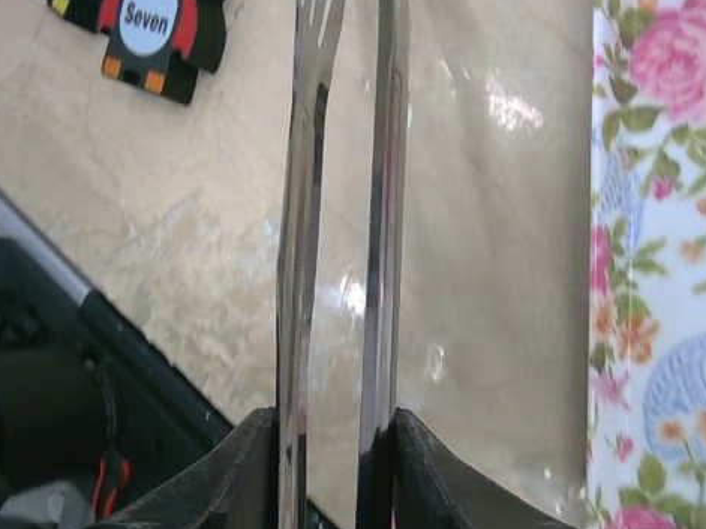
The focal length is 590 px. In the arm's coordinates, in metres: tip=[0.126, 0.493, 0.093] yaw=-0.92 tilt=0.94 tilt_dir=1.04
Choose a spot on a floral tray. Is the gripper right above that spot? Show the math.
Floral tray: at (699, 132)
Spot straight below the gripper: (431, 395)
Gap right in the image ~ 0.083 m
Gap up in the image ~ 0.080 m
Image right, in the arm's axes = (cos(yaw), sin(yaw)) = (cos(-0.92), sin(-0.92)) = (0.606, -0.796)
Image up, in the arm's axes = (-sin(yaw), cos(yaw)) = (0.796, 0.606)
Move = gap right * image right + gap up * image up = 0.083 * (0.606, -0.796) + 0.080 * (0.796, 0.606) = (0.114, -0.018) m
New position = tip + move = (0.126, 0.493) + (0.114, -0.018) = (0.240, 0.475) m
Distance to move = sqrt(0.114**2 + (-0.018)**2) = 0.115 m
Lined up (within 0.02 m)? 0.115 >= 0.02, so no
